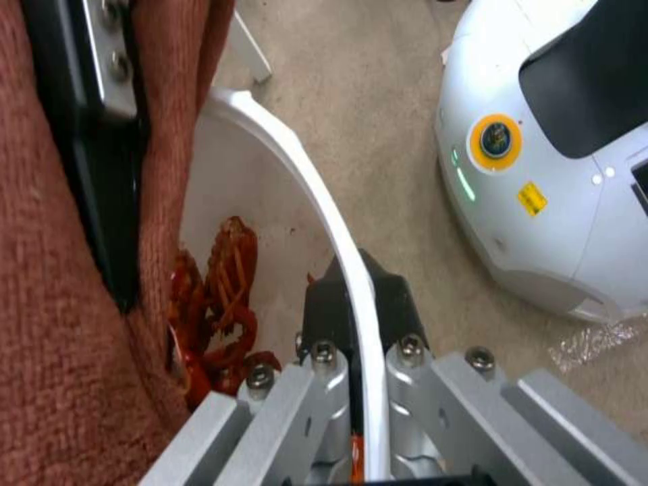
Checking: how far is the spot at pixel (582, 205) from my camera right now?
A: 34.3 in B: 57.6 in C: 20.4 in D: 96.7 in
Answer:
C: 20.4 in
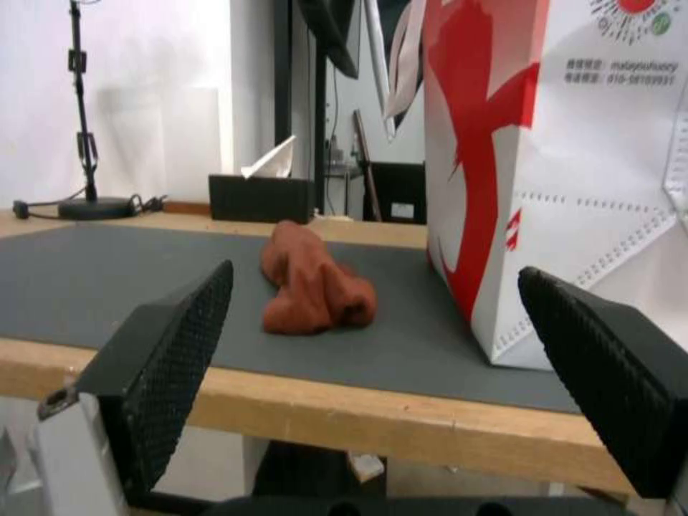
Checking: how far is the spot at pixel (605, 481) from my camera right now?
A: 5.5 in B: 8.0 in
Answer:
B: 8.0 in
